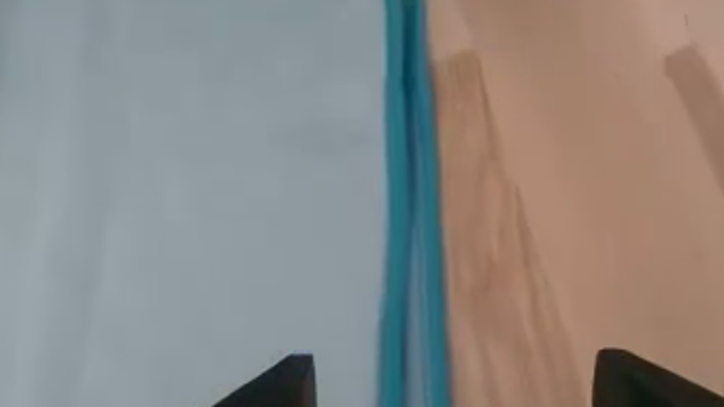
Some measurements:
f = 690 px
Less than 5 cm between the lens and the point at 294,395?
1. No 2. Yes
1.

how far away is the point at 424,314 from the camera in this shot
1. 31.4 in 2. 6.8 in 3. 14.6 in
2.

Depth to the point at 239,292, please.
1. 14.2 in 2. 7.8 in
2.

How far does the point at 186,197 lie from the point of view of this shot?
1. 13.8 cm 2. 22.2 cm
2.

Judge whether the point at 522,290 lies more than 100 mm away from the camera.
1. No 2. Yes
2.

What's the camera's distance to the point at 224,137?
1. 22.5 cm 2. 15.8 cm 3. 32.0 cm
1.

